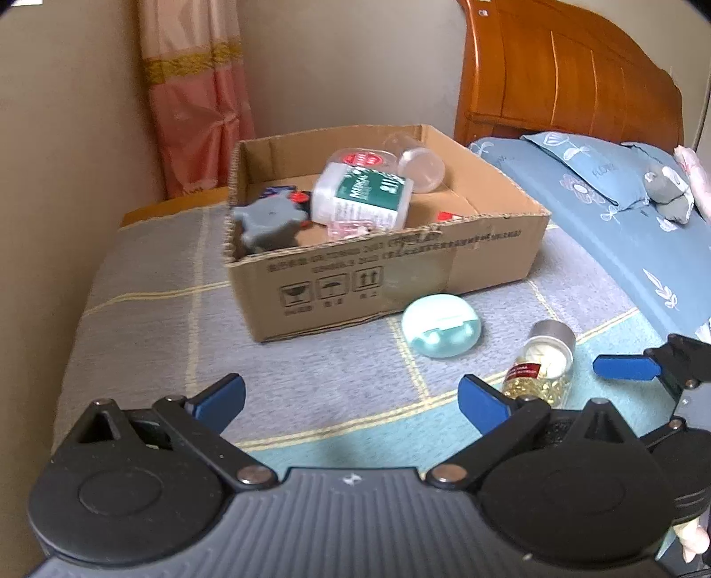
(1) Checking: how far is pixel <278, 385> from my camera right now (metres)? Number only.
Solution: 0.215
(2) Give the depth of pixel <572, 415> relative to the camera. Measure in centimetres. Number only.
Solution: 7.6
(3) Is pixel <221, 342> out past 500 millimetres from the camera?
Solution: nope
